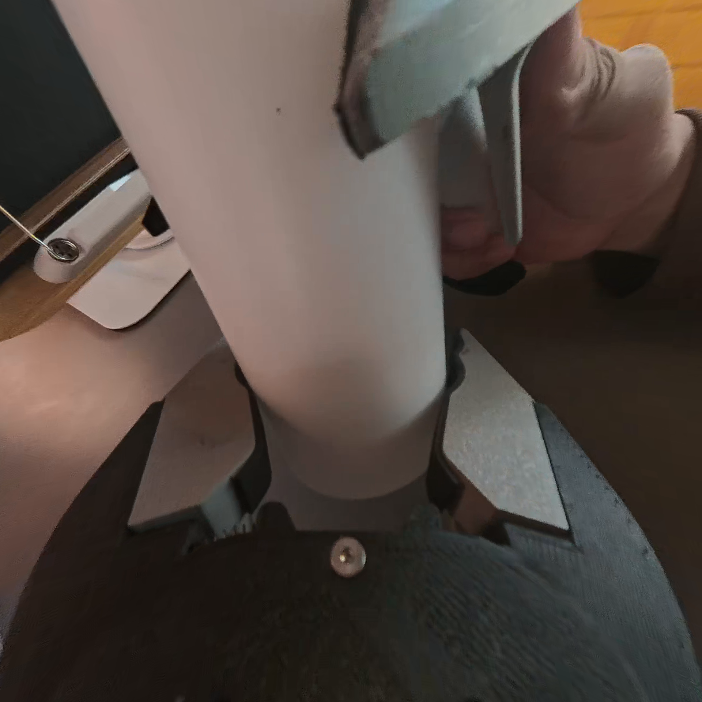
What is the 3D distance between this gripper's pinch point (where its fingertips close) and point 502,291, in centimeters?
8.5

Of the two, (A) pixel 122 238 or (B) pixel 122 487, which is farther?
(A) pixel 122 238

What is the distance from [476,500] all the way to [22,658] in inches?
3.07

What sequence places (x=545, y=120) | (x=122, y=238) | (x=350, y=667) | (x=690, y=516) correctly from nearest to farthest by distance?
1. (x=350, y=667)
2. (x=545, y=120)
3. (x=690, y=516)
4. (x=122, y=238)

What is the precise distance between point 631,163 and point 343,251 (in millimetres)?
130

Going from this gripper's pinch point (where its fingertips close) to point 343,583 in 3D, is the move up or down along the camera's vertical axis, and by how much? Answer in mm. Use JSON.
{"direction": "down", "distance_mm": 51}

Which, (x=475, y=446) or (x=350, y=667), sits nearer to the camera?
(x=350, y=667)

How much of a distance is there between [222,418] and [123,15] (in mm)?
77

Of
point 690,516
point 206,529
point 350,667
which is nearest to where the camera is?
point 350,667

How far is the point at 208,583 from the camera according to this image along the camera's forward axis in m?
0.047

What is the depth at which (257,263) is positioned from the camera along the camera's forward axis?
6.0cm

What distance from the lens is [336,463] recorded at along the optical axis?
0.095 m

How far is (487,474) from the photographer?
6.7cm

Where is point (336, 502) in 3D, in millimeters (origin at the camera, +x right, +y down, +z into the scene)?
(-7, 80, 156)

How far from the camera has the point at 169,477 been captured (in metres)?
0.066

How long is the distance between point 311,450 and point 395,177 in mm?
79

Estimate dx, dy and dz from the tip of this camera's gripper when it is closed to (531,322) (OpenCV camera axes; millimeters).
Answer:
(111, -3, 28)

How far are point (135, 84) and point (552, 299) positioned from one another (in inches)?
8.33

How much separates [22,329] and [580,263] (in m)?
0.324

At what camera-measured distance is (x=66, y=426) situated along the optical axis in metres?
0.211

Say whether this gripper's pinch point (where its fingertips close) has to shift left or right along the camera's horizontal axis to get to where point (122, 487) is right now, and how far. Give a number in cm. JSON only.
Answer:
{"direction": "left", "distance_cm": 5.0}

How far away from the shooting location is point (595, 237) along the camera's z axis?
137 mm

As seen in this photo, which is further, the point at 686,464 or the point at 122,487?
the point at 686,464

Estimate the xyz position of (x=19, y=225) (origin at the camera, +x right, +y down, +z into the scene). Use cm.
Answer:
(-15.1, -5.7, 13.4)

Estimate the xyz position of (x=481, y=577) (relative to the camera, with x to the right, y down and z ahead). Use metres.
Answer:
(0.021, 0.036, 0.047)

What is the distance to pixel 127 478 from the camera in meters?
0.066

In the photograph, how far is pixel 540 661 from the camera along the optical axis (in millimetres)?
40
